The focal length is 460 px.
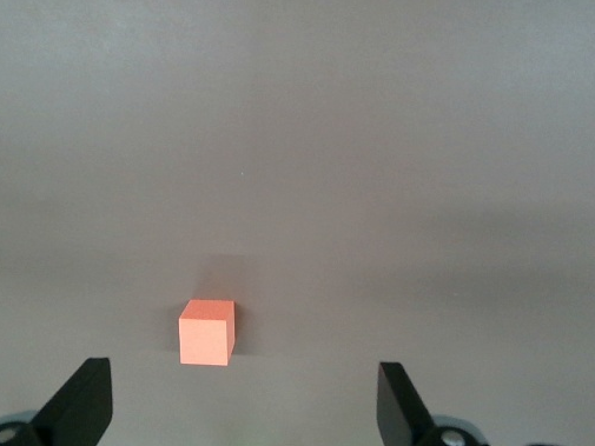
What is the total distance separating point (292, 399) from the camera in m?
0.664

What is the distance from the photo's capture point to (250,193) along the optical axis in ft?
1.909

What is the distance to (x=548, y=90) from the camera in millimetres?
544

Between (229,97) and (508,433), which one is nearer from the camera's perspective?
(229,97)

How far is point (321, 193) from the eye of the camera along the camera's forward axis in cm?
58.1

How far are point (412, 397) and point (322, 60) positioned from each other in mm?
477

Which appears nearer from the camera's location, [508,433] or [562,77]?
[562,77]

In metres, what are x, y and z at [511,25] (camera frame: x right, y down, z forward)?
(0.248, -0.229, 0.524)

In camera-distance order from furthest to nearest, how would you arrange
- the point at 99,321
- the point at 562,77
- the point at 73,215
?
the point at 99,321, the point at 73,215, the point at 562,77

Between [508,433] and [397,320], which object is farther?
[508,433]

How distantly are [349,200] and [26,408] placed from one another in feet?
1.876

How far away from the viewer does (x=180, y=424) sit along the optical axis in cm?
67.8

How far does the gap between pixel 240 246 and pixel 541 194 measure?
38.6 cm

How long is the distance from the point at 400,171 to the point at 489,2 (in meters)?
0.216

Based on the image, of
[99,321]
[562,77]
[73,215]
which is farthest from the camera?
[99,321]

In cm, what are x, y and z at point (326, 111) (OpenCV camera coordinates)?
(3.5, -13.7, 55.3)

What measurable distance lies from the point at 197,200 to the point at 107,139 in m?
0.137

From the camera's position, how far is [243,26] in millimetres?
527

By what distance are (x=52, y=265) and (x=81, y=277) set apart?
0.142 ft

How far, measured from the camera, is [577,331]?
628 millimetres

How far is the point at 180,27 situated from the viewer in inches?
20.78

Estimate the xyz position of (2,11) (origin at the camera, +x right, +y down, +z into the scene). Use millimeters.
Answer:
(-357, -257, 523)

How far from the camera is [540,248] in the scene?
0.597 meters
